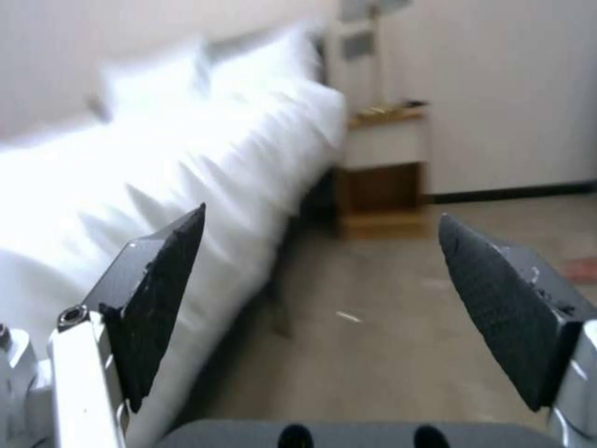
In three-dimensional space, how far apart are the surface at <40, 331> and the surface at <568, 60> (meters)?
1.978 meters
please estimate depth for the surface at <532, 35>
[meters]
1.426 meters
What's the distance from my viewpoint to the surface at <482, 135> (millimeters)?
1581 millimeters
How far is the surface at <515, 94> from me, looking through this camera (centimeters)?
149.8 centimeters
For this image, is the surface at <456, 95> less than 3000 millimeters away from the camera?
yes
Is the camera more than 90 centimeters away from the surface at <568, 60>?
yes
